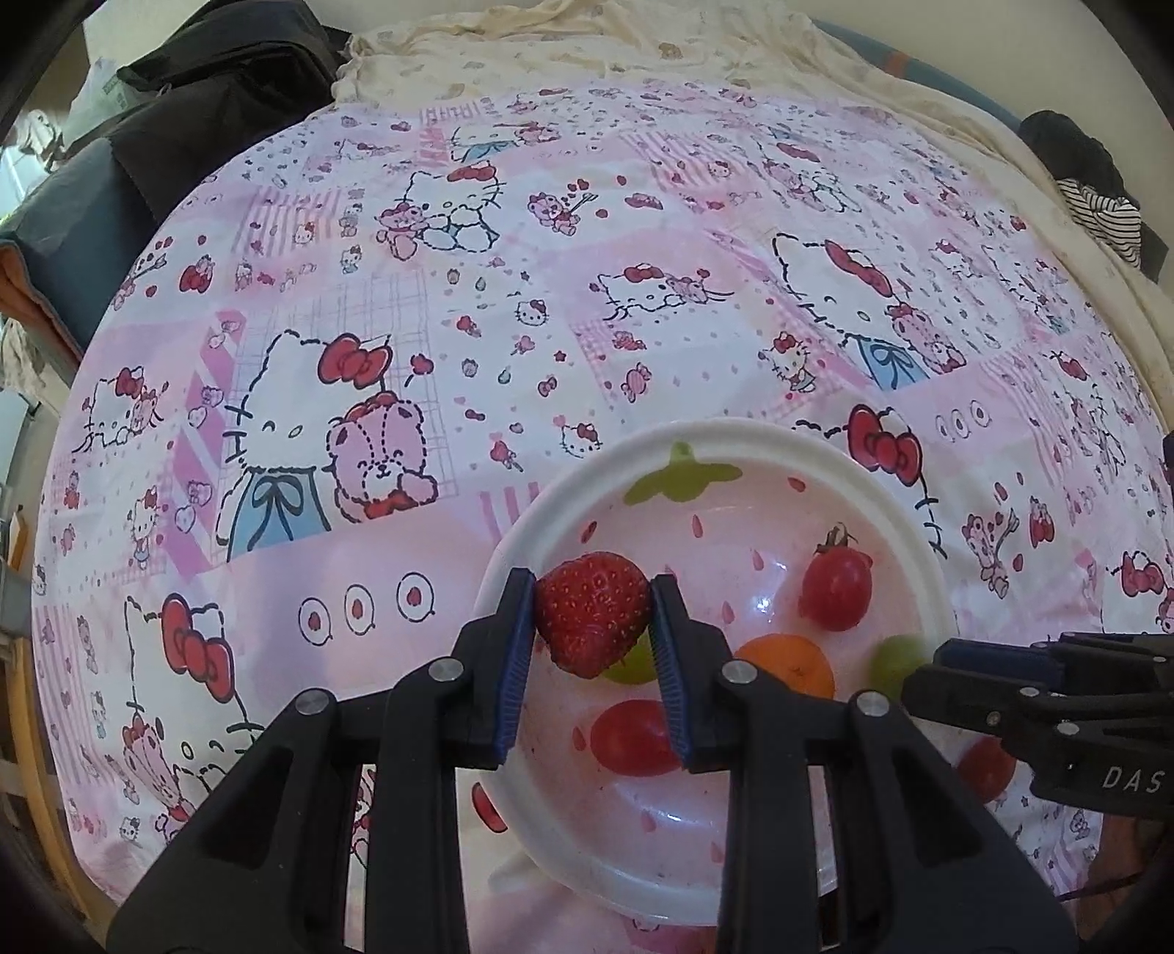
deeper object, the strawberry at column 593, row 604 vs the red cherry tomato at column 629, row 737:
The red cherry tomato.
the strawberry at column 593, row 604 measured width:
29mm.
the red cherry tomato at column 629, row 737 to the strawberry at column 593, row 604 dist:
61mm.
